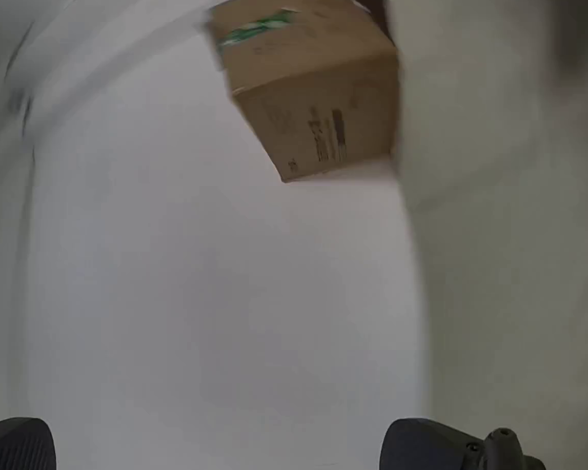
Camera distance of the box at 315,88? Answer: 82.5 cm
Camera distance of the spot at pixel 42,149? Answer: 203.6 cm
Camera distance of the spot at pixel 186,389? Answer: 116.6 cm
Camera distance of the spot at pixel 452,230? Answer: 71.9 cm
Camera distance of the spot at pixel 37,275? Answer: 164.5 cm
Camera distance of the spot at pixel 199,157? Answer: 150.2 cm
Is the spot at pixel 425,259 less than 80 cm from the camera? Yes or no? Answer: no
Let me check the distance from the spot at pixel 199,157 to the box at 315,88. Answer: 88.6 cm
